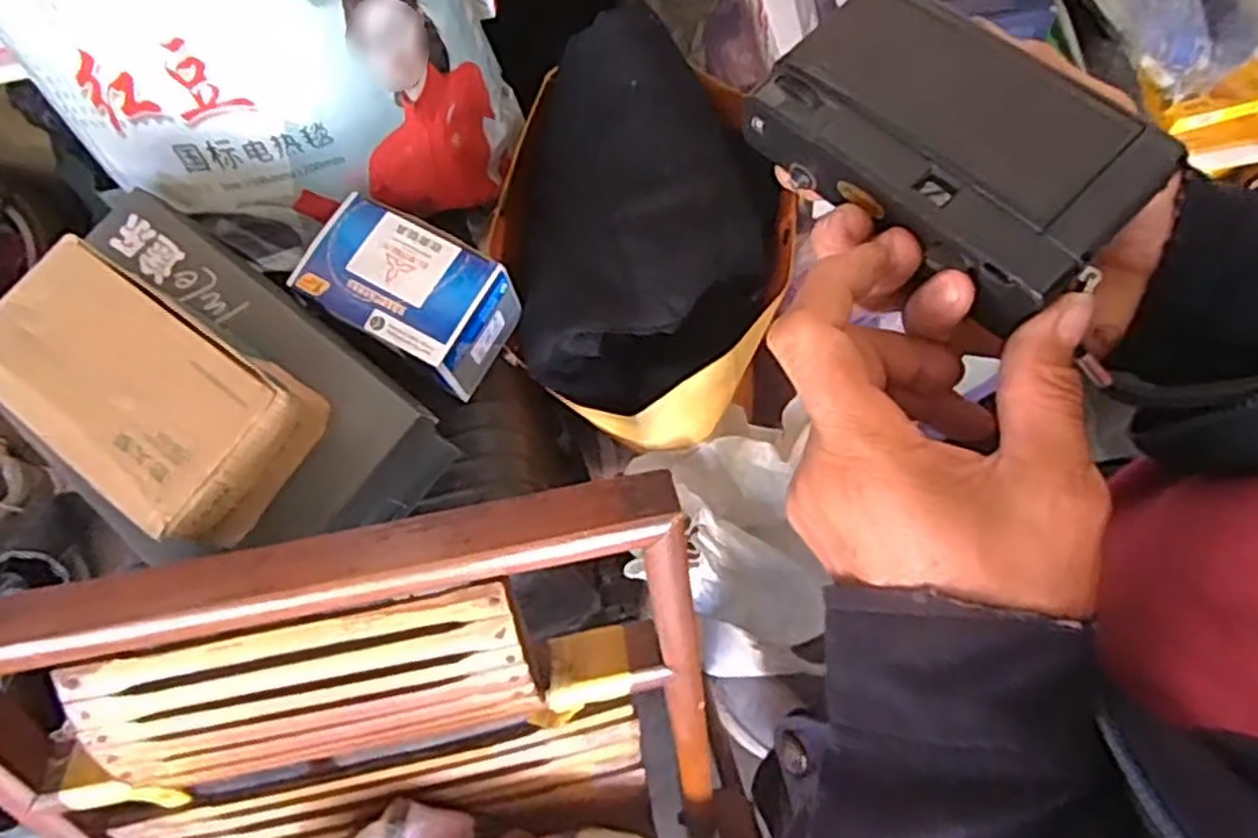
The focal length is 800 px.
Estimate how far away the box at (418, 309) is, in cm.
61.6
